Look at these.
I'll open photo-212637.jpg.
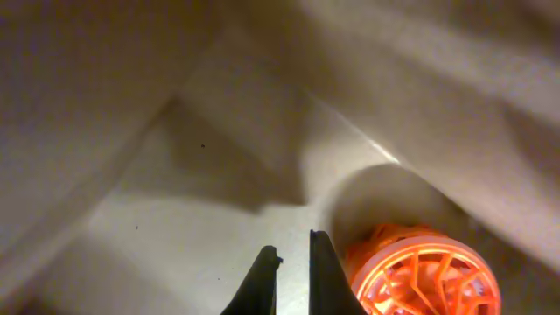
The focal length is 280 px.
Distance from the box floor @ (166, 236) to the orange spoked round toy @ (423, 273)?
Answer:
0.099 meters
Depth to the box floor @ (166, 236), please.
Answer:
0.118 meters
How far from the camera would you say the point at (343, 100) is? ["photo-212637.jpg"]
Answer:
0.110 meters
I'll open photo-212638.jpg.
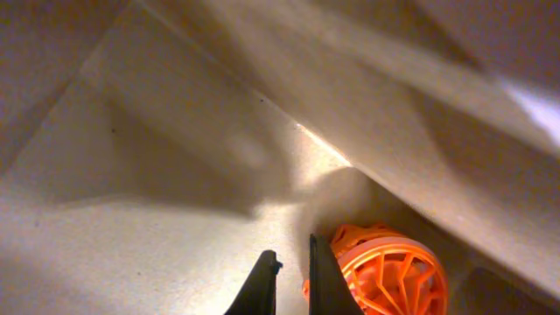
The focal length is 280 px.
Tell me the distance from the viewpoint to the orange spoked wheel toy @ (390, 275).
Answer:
0.107 meters
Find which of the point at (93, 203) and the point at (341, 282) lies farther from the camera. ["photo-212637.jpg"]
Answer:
the point at (93, 203)
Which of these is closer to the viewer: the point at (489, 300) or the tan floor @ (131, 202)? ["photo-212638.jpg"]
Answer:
the tan floor @ (131, 202)
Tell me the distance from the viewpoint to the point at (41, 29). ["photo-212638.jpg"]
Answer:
0.092 meters
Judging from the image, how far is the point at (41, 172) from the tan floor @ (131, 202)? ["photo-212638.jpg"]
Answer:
0.032 meters
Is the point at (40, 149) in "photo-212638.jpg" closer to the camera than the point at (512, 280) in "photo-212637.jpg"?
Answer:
yes
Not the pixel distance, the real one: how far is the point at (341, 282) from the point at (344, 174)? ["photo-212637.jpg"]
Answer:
0.052 meters
